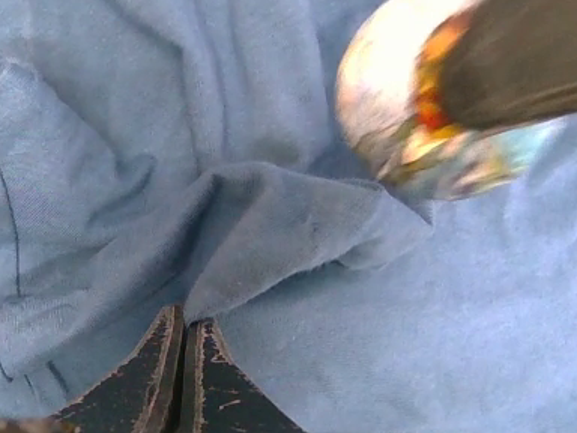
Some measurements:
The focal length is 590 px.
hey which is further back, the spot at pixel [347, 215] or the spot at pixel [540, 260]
The spot at pixel [540, 260].
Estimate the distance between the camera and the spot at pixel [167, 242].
6.0 inches.
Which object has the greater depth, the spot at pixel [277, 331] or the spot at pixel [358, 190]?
The spot at pixel [277, 331].
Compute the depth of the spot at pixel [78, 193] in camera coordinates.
6.1 inches.
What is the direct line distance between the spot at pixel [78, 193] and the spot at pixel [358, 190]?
2.9 inches.
